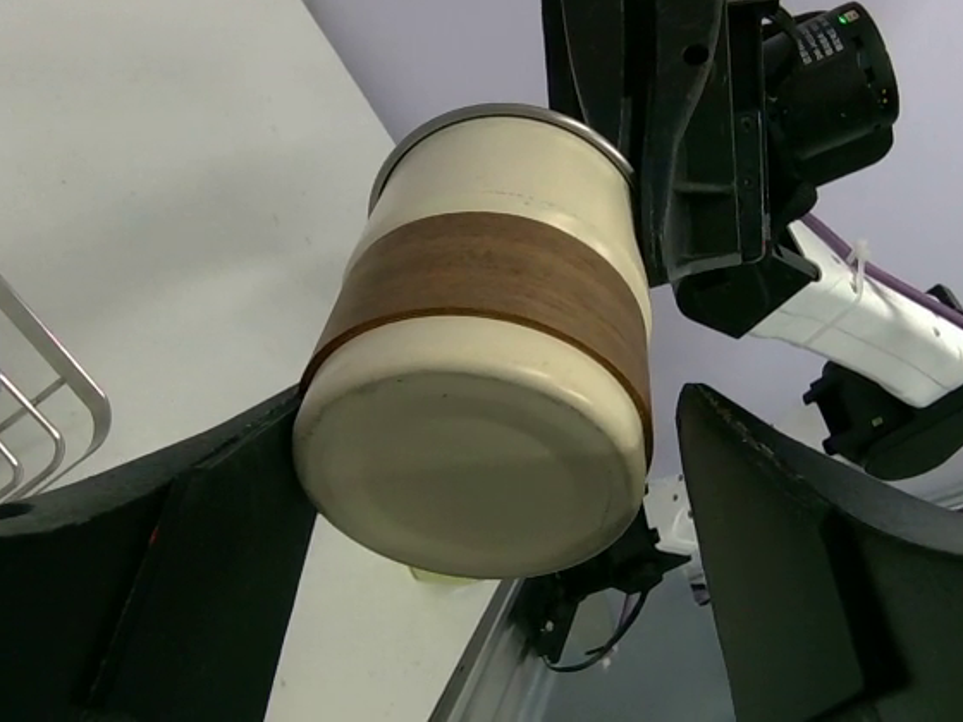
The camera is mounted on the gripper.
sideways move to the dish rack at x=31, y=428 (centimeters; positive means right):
-27.8
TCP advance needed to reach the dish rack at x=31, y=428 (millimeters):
104
